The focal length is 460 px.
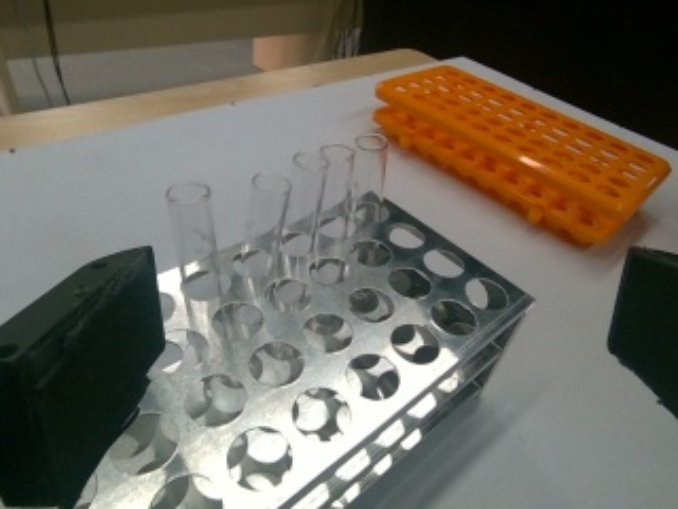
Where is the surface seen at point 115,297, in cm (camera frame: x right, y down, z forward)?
(-3.6, 0.7, 7.3)

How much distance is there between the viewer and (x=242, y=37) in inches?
66.67

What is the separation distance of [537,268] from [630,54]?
966 millimetres

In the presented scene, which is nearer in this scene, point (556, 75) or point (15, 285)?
point (15, 285)

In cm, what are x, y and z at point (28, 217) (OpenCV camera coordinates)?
(-20.7, -2.5, 30.4)

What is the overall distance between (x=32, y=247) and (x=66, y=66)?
2.17 metres

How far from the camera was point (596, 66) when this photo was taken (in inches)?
42.69

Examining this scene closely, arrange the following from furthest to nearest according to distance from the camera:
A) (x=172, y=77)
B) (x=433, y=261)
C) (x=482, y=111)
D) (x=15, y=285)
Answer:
(x=172, y=77)
(x=482, y=111)
(x=15, y=285)
(x=433, y=261)

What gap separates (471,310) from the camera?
0.19m

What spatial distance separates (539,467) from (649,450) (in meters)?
0.07

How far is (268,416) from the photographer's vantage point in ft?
0.47

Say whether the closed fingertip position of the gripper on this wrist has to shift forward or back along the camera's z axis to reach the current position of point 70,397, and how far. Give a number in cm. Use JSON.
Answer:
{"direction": "back", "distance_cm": 4.9}

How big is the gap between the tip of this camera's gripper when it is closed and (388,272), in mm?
89

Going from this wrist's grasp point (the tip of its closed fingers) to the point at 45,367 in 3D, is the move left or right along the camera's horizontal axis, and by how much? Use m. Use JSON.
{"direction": "left", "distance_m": 0.047}

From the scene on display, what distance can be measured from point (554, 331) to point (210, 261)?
0.22 meters

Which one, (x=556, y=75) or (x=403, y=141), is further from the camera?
(x=556, y=75)

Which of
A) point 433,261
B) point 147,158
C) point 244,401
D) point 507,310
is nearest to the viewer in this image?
point 244,401

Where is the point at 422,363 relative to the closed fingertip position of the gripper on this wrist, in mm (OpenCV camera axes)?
(21, 38, 57)

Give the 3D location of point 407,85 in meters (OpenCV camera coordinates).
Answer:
(0.066, -0.162, 0.443)

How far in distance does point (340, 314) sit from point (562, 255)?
0.806 ft

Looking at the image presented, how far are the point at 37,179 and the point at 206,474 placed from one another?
0.30m

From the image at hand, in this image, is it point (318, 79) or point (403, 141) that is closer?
point (403, 141)

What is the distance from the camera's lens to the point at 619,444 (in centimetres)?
23.8

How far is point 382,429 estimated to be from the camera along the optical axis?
0.489ft

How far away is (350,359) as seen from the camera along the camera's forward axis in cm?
16.3

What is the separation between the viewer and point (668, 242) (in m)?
0.39

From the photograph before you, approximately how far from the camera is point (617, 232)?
386 mm
